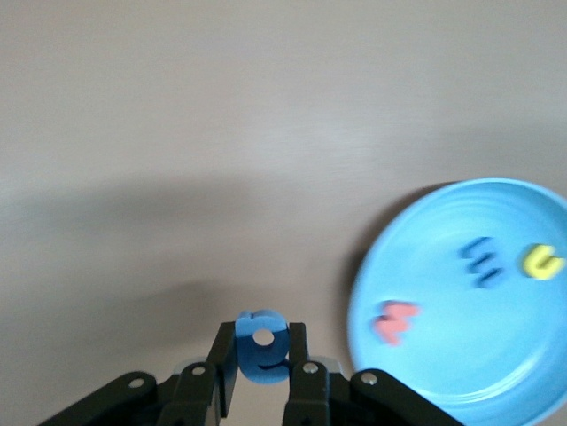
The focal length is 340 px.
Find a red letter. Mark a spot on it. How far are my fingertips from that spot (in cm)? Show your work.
Where the fingertips would meet: at (263, 339), depth ≈ 16.4 cm
Red letter: at (393, 321), depth ≈ 25.7 cm
Ahead = object depth - fingertip depth = 25.7 - 16.4 = 9.3 cm
Right of the fingertips ≈ 9.2 cm
Down from the fingertips ≈ 2.1 cm
Total distance = √(ahead² + right² + down²) = √(9.3² + 9.2² + 2.1²) = 13.2 cm
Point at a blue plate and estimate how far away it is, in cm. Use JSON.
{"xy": [496, 355], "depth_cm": 27.3}
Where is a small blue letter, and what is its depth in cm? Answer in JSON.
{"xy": [262, 351], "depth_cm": 14.4}
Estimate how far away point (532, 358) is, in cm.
27.3
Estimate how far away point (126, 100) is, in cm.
22.8
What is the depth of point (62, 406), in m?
0.246
